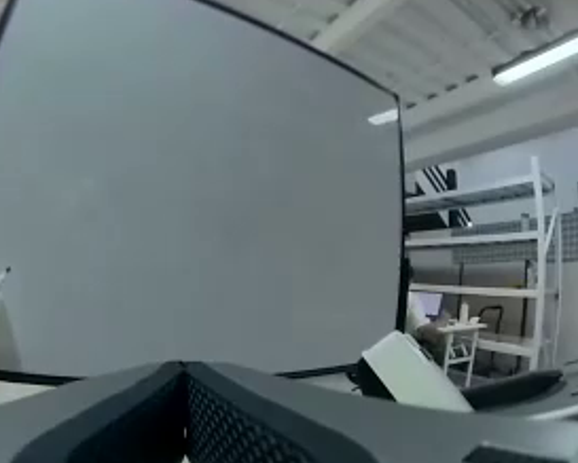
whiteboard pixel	(170, 216)
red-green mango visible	0
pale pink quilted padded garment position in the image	Can't see any pale pink quilted padded garment
